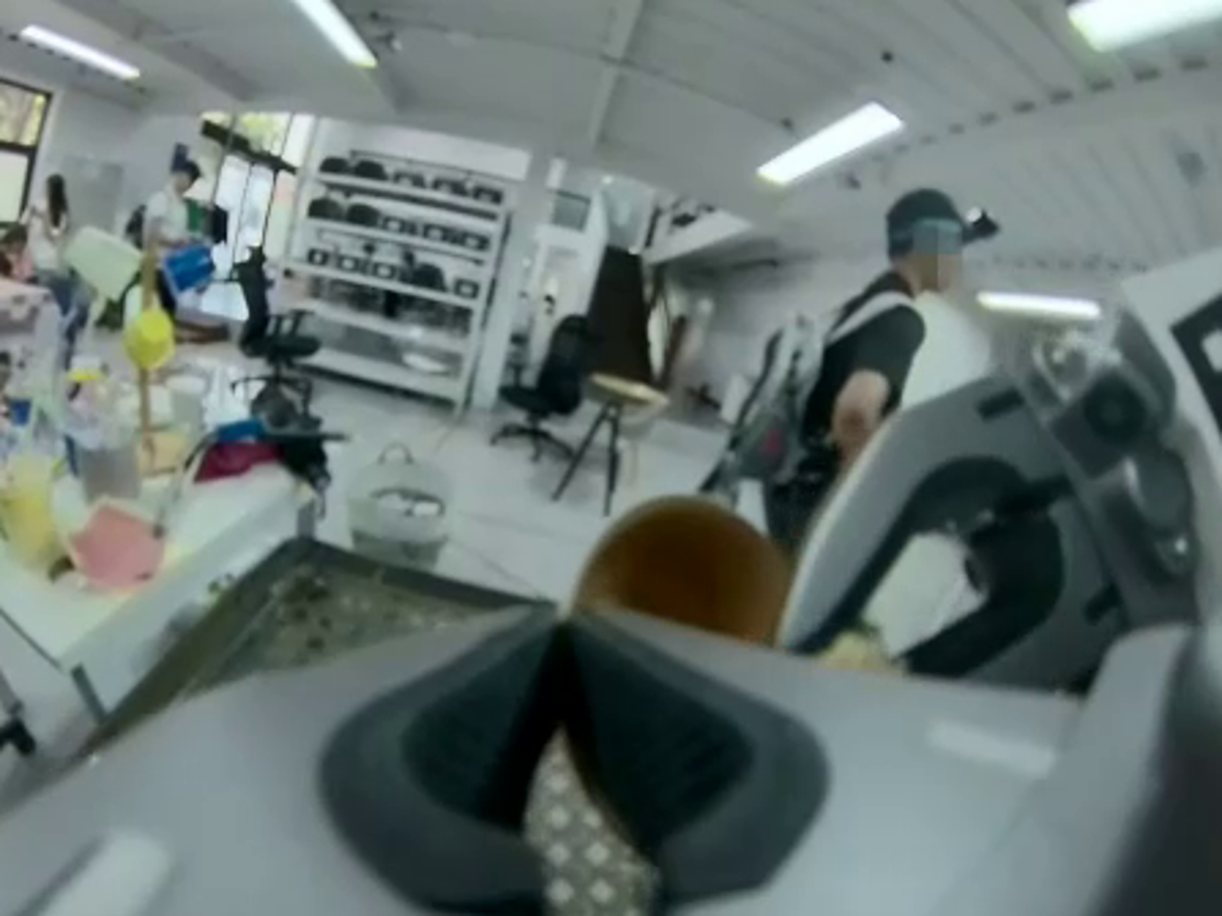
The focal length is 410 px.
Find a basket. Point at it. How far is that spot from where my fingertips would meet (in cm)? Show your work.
Where the fingertips would meet: at (584, 598), depth ≈ 11.0 cm
Basket: at (403, 526), depth ≈ 123.3 cm
Ahead = object depth - fingertip depth = 123.3 - 11.0 = 112.3 cm
Right of the fingertips ≈ -49.5 cm
Down from the fingertips ≈ 31.6 cm
Total distance = sqrt(ahead^2 + right^2 + down^2) = sqrt(112.3^2 + (-49.5)^2 + 31.6^2) = 126.7 cm
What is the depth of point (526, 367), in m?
4.141
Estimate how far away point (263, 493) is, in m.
0.539
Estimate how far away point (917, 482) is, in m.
0.094
